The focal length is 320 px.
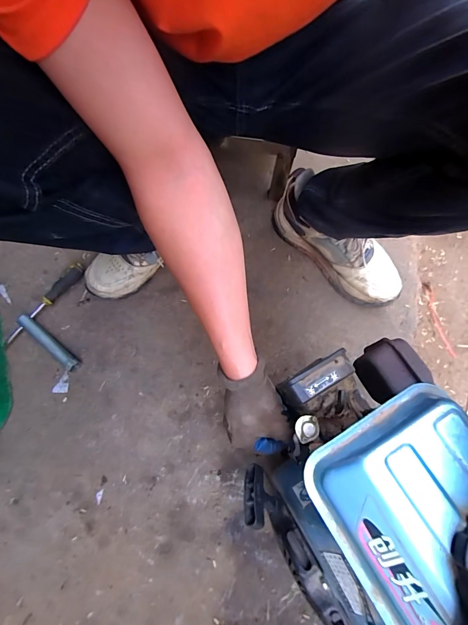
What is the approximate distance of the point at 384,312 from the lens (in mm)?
622

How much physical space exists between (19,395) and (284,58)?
2.123ft

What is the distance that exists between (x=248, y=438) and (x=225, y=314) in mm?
149

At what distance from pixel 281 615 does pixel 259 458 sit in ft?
0.68

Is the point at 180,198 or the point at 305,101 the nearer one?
the point at 180,198

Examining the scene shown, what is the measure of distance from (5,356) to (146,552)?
0.40m

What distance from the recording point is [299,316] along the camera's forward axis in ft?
2.02

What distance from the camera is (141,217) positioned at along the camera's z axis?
0.32 m

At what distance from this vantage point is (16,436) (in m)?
0.54

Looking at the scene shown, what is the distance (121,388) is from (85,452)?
0.11 m

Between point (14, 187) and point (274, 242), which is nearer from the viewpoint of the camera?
point (14, 187)

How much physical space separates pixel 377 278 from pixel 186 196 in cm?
41.5

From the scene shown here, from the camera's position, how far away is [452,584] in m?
0.20

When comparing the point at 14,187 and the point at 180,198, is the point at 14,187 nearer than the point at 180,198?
Yes

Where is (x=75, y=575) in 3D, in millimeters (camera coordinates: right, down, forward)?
(-236, 390, 485)

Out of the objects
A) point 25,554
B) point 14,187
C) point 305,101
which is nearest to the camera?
point 14,187

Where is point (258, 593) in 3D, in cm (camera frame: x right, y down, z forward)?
(3.5, 41.1, 48.3)

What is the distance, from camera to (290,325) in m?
0.61

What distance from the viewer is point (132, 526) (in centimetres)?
50.5

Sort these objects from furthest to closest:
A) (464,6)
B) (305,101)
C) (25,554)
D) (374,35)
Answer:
(25,554) > (305,101) > (374,35) > (464,6)

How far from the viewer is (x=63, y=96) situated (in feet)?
0.79

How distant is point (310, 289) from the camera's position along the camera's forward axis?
2.069 ft

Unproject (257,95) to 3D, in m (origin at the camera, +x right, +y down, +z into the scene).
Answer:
(0.029, -0.265, 0.389)
